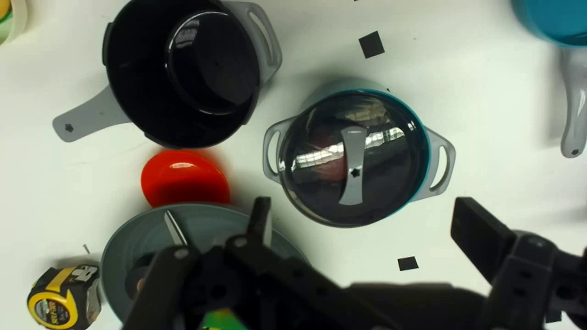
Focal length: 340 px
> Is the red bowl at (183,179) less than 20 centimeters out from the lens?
no
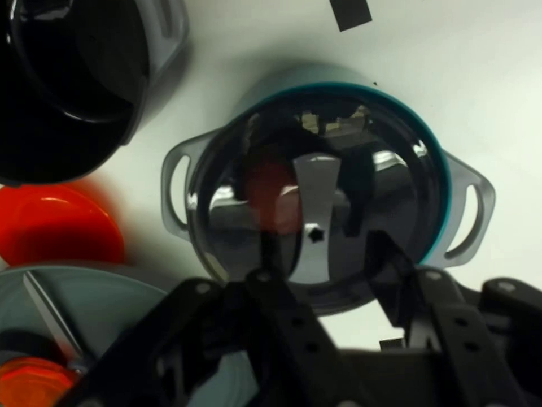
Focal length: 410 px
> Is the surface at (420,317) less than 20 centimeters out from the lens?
yes
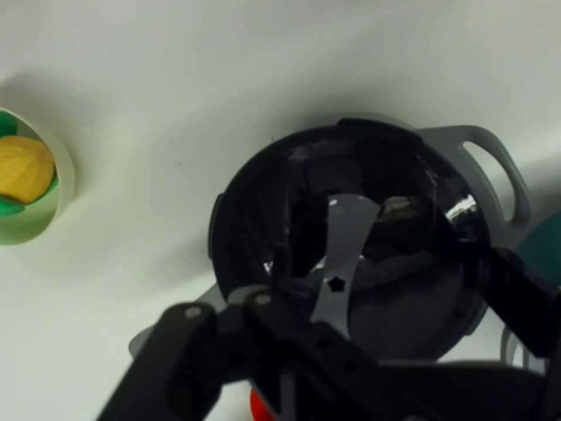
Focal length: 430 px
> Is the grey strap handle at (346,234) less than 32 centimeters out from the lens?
yes
